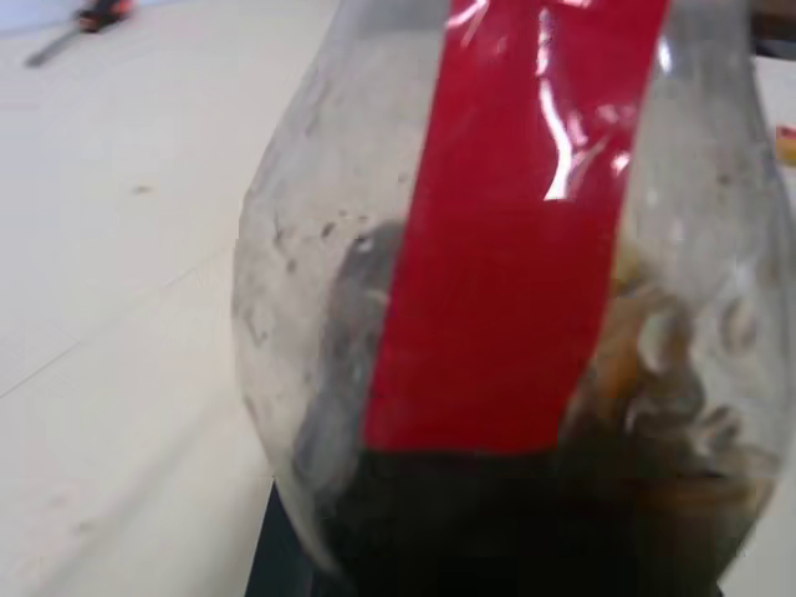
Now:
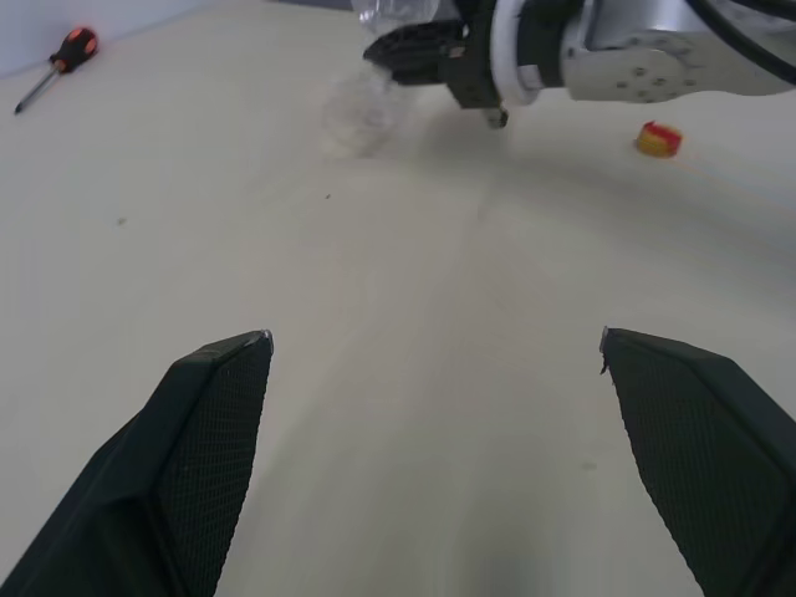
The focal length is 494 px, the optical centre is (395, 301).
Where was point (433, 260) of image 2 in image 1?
hidden
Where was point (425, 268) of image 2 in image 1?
hidden
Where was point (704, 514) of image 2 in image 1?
on the gripper
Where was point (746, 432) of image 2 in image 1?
on the gripper
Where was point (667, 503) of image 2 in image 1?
on the gripper
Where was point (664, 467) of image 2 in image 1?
on the gripper
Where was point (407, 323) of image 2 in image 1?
hidden
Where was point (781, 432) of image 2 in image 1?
on the gripper
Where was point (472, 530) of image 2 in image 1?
out of view
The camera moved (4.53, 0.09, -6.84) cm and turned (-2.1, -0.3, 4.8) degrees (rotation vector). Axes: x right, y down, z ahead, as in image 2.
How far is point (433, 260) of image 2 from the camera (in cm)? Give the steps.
Same point in image 1: hidden, so can't triangulate
Depth by eye ≈ 27.2 cm
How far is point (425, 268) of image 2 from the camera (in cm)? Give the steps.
Same point in image 1: hidden, so can't triangulate
Depth by eye ≈ 26.8 cm
